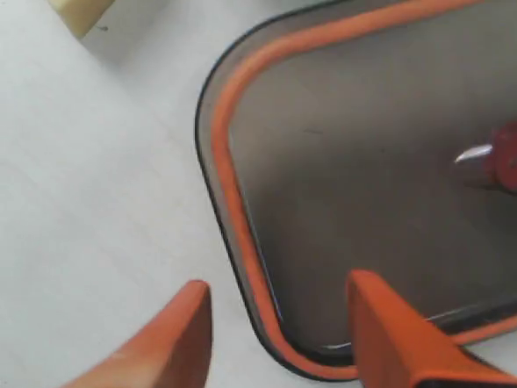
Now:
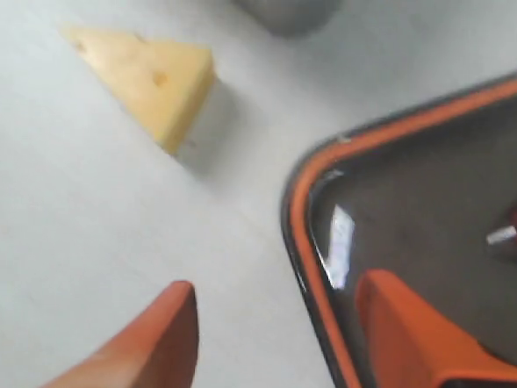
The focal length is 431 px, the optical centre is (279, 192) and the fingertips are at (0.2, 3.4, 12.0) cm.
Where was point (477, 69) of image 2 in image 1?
out of view
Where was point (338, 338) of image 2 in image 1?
[257, 273]
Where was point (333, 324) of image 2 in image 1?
[254, 261]
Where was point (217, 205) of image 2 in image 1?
[127, 103]
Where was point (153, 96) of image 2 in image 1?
out of view
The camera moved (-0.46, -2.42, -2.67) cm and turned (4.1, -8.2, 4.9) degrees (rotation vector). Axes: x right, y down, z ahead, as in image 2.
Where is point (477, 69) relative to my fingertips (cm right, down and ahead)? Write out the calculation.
Same point in image 1: out of view, so can't triangulate
Depth ≈ 24.0 cm
Right of the camera ≈ 10.9 cm
Down from the camera ≈ -6.7 cm
From the fingertips = (right, down, depth) − fingertips = (10.9, -6.7, 24.0) − (0.2, 3.4, 12.0) = (10.7, -10.1, 12.0) cm
If I closed now, would that point be between the fingertips? no
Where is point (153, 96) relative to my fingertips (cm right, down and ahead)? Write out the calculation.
Same point in image 1: out of view, so can't triangulate
Depth ≈ 19.4 cm
Right of the camera = (x − centre x) × depth ÷ focal length = (153 − 279) × 19.4 ÷ 431 = -5.7 cm
Down from the camera = (y − centre y) × depth ÷ focal length = (96 − 192) × 19.4 ÷ 431 = -4.3 cm
From the fingertips = (right, down, depth) − fingertips = (-5.7, -4.3, 19.4) − (0.2, 3.4, 12.0) = (-5.9, -7.7, 7.4) cm
If I closed now, would that point be between the fingertips? no
